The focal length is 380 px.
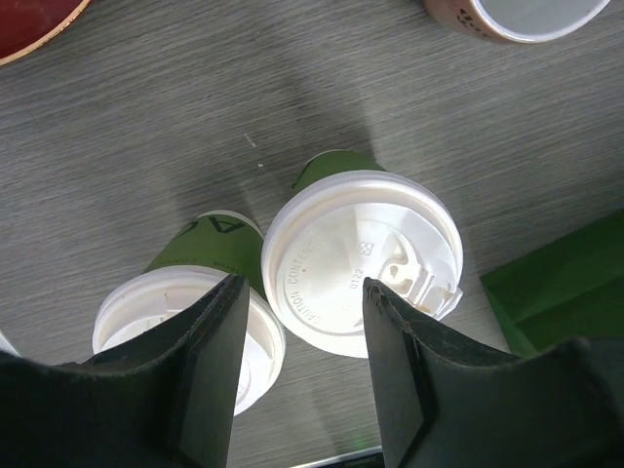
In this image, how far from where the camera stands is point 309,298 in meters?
0.169

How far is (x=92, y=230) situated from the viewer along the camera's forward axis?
271 mm

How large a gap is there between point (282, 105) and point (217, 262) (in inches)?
4.44

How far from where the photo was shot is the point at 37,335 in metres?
0.309

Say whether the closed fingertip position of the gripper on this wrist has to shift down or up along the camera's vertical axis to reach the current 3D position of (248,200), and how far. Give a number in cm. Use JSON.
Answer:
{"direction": "up", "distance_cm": 4.3}

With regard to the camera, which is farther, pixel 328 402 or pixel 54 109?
pixel 328 402

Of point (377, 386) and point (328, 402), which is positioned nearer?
point (377, 386)

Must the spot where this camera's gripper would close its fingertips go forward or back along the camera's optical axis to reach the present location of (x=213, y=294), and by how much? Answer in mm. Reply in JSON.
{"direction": "back", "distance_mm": 31}

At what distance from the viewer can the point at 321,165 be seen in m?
0.225

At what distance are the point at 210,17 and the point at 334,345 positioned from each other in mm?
194

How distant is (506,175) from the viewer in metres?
0.270

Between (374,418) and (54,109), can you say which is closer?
(54,109)

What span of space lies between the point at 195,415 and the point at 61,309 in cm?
27.9

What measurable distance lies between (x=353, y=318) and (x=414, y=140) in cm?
13.8

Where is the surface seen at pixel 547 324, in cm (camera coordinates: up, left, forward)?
(-5.7, -15.2, 24.6)

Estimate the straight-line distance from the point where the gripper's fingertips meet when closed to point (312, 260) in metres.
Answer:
0.013

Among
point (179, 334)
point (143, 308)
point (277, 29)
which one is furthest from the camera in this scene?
point (277, 29)

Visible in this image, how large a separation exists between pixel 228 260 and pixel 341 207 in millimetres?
73

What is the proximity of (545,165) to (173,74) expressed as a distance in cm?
25.6

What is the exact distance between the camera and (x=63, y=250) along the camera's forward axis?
0.906 feet

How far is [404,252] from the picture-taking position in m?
0.163

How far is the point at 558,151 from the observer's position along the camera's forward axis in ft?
0.866

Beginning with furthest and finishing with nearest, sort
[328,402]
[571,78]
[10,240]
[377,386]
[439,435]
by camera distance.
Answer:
[328,402]
[10,240]
[571,78]
[377,386]
[439,435]

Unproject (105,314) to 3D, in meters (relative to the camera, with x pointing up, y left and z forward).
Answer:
(-0.034, 0.090, 0.165)

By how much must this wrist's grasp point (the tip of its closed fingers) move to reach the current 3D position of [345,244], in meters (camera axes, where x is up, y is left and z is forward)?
(0.015, -0.017, 0.008)

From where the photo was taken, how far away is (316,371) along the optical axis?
34.3 centimetres

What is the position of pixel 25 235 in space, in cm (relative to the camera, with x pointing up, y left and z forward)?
(0.0, 20.4, 27.0)
